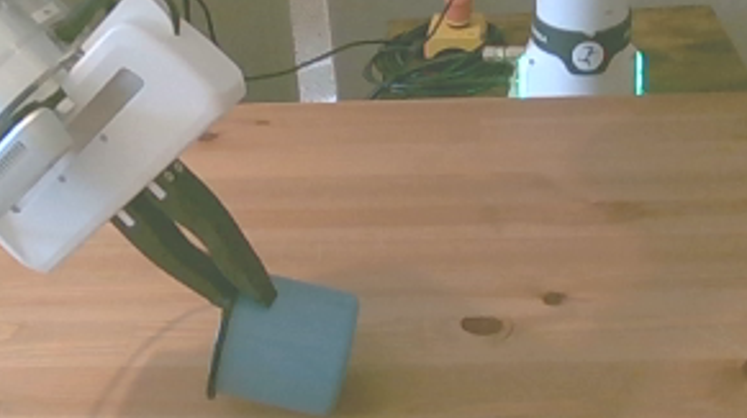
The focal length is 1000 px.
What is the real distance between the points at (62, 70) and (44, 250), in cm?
12.7
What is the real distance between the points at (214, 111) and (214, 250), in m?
0.095
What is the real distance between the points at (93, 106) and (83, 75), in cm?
2.0
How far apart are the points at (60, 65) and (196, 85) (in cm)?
8.4
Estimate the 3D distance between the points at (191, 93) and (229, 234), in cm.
10.4
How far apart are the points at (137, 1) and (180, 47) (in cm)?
3.3
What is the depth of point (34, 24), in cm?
53.5
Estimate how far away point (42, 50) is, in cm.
53.4
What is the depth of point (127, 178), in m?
0.562
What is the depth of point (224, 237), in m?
0.585
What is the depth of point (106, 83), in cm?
53.7
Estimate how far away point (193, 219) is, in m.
0.573
